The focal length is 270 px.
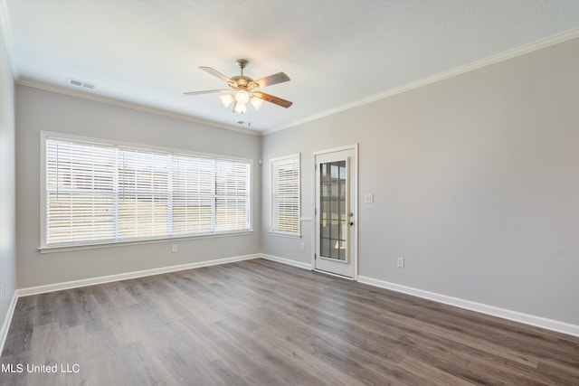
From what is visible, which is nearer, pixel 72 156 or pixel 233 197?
pixel 72 156

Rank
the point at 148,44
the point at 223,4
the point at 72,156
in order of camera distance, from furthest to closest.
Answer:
the point at 72,156 → the point at 148,44 → the point at 223,4

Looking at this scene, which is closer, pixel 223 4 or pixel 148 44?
pixel 223 4

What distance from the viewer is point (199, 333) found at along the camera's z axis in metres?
2.61

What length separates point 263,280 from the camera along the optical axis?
431 centimetres

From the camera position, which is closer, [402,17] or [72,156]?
[402,17]

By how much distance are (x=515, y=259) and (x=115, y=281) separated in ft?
17.3

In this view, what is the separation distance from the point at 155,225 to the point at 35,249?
1.51 m

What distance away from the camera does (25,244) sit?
11.7 ft

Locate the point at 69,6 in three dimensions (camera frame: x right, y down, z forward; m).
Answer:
(-1.80, -1.52, 2.21)

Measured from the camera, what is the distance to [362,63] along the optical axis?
10.1 ft

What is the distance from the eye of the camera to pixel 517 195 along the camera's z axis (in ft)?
9.32

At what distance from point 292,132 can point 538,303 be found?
14.2ft

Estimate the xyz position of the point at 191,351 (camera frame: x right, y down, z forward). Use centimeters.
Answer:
(-83, 134, 229)

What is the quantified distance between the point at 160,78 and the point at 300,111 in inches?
88.6

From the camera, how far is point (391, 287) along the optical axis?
3842mm

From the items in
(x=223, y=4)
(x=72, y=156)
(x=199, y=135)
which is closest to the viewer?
(x=223, y=4)

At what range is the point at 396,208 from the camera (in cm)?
382

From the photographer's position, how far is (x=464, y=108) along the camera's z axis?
10.5 ft

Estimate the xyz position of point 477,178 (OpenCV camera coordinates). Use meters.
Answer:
(2.15, -0.17, 3.10)

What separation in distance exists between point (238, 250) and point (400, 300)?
11.2 ft

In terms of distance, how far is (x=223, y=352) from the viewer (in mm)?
2277

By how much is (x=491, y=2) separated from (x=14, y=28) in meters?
4.12
